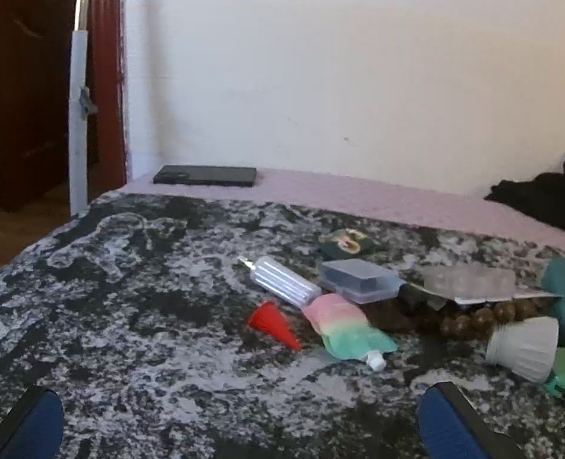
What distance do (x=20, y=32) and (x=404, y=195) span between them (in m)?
1.564

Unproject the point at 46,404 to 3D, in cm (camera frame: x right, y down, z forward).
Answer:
(-6.2, 4.7, 8.5)

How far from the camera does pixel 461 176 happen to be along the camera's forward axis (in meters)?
0.780

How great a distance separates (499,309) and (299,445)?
0.220 metres

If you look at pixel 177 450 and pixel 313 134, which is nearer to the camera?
pixel 177 450

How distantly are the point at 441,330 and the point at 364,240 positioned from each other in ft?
0.631

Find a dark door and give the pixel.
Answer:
(6, 34)

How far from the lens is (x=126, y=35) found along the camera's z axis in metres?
0.822

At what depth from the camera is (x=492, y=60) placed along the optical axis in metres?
0.667

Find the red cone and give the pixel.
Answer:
(272, 326)

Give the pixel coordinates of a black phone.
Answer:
(205, 175)

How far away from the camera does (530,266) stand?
18.88 inches

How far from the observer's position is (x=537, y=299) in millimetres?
347

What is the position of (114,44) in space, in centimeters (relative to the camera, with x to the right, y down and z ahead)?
(-38.9, -45.2, 82.2)

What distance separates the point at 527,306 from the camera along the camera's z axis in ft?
1.077

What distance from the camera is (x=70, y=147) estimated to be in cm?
83.2

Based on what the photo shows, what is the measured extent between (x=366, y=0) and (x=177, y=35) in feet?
1.374

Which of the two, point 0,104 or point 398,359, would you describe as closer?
point 398,359

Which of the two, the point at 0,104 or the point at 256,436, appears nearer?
the point at 256,436

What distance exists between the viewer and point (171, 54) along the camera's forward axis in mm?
822
